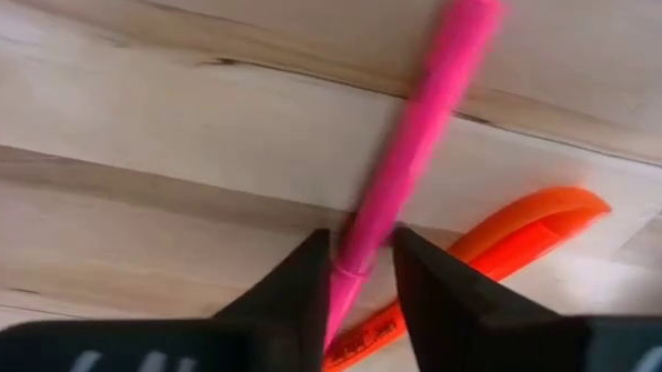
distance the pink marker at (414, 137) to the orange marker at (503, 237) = 4.2 centimetres
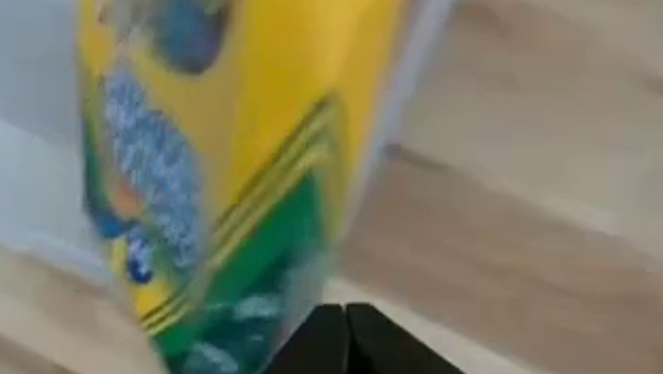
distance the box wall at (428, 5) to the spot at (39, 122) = 12.1 centimetres
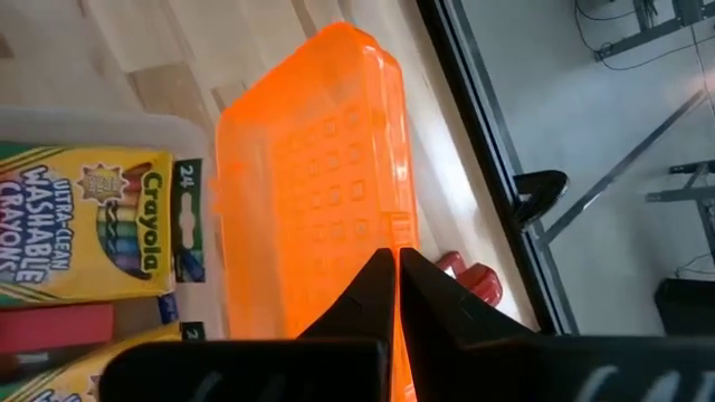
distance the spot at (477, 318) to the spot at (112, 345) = 21.1 centimetres
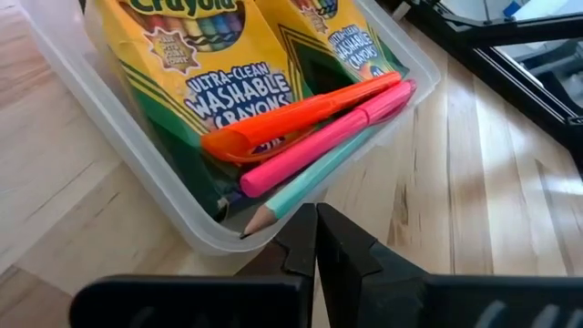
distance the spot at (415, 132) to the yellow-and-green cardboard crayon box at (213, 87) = 16.8 centimetres
